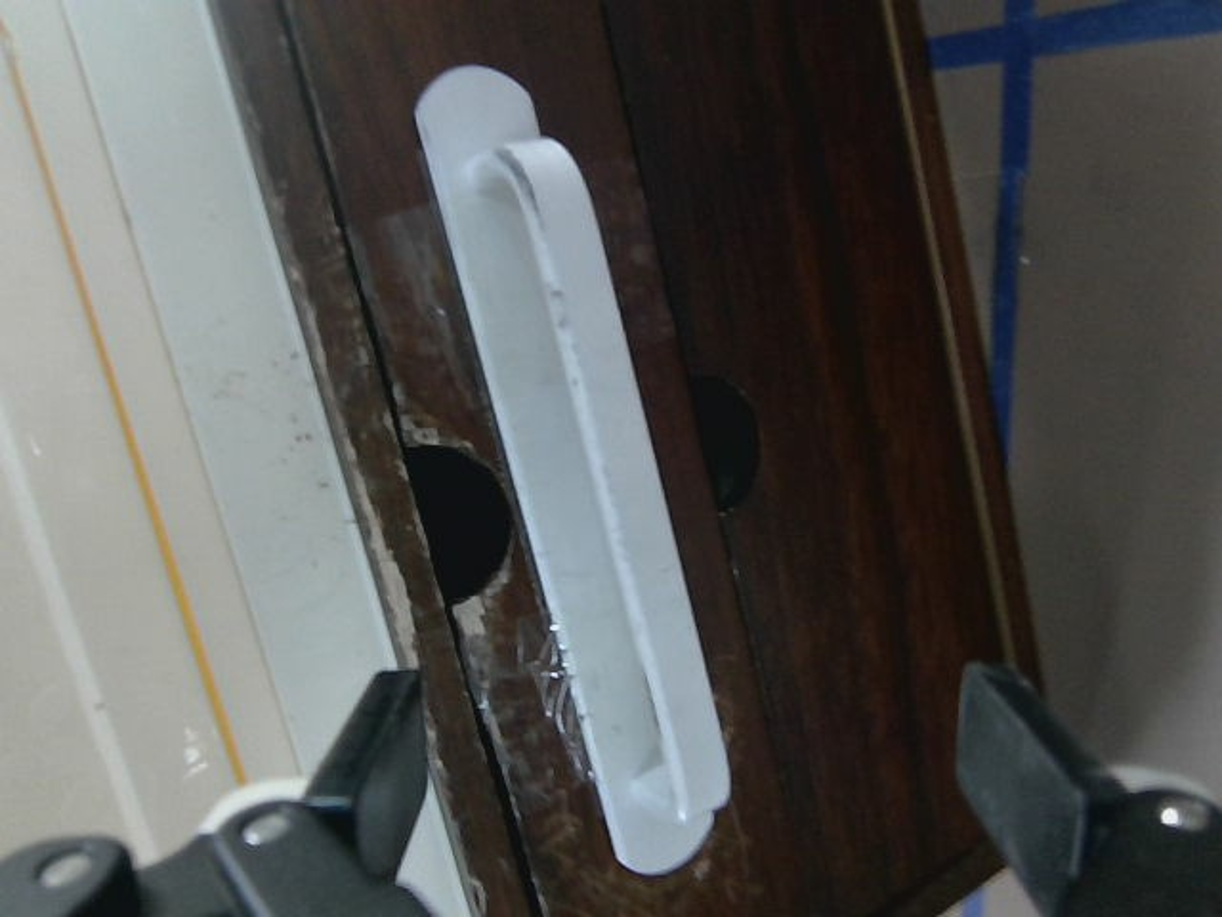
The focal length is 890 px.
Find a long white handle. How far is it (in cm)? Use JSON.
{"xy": [506, 182], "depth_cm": 17.3}
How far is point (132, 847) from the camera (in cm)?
16.8
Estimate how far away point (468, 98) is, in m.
0.18
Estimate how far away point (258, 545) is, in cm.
17.4
